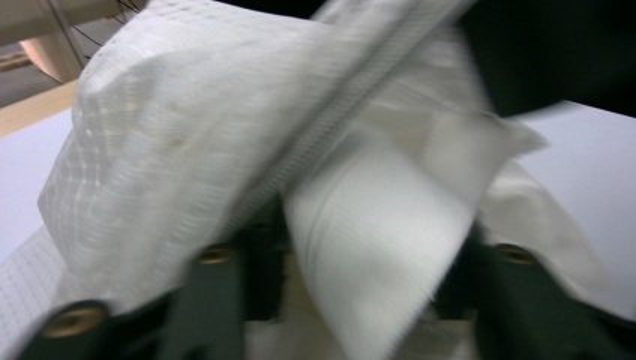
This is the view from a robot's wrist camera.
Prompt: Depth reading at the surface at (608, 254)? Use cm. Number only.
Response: 23

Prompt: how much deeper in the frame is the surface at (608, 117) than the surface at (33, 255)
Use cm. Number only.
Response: 14

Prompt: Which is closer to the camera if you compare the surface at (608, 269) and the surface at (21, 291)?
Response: surface at (21, 291)

